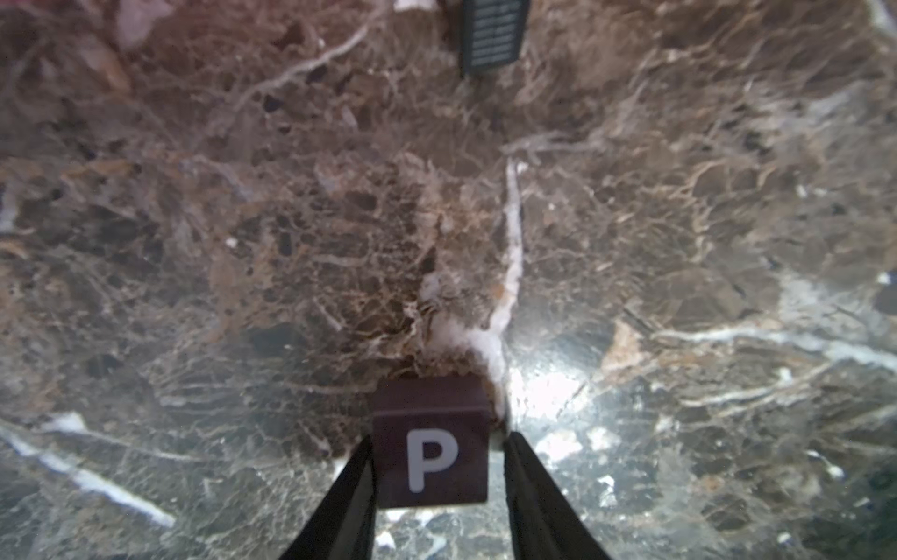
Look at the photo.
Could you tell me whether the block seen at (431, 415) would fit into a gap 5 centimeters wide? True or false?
true

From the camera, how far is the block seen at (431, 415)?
It's roughly 7.8 centimeters from the lens.

